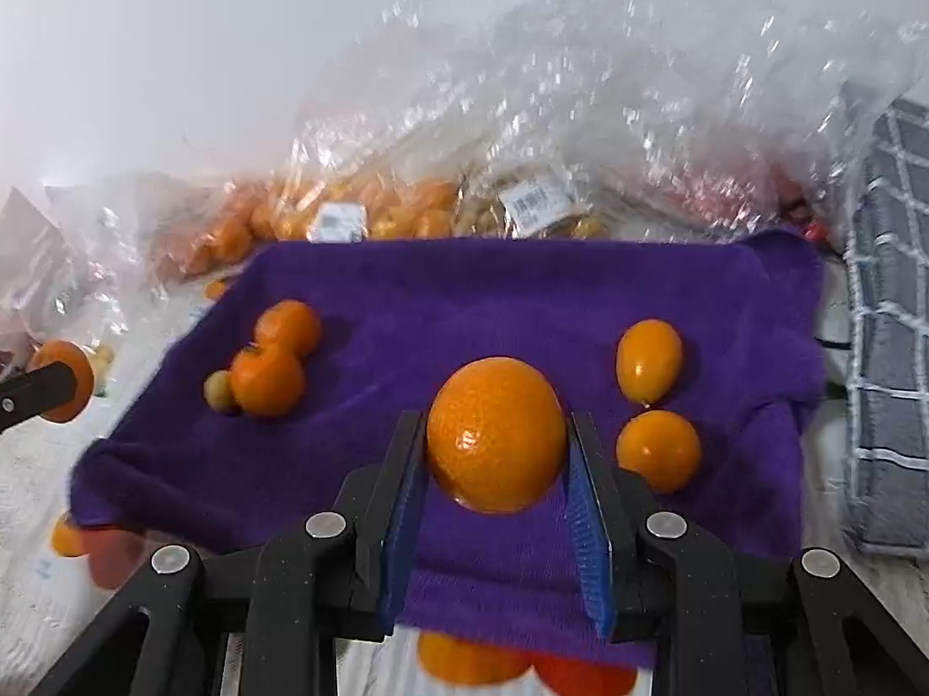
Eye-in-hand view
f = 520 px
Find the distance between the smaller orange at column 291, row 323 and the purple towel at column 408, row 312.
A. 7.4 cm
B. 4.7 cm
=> A.
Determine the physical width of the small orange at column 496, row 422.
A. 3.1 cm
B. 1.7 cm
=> A.
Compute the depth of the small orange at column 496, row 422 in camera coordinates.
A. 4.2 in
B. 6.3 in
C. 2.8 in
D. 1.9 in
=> A.
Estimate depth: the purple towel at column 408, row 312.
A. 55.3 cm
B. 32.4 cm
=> B.
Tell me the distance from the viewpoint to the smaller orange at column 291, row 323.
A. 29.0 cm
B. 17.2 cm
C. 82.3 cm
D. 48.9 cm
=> A.
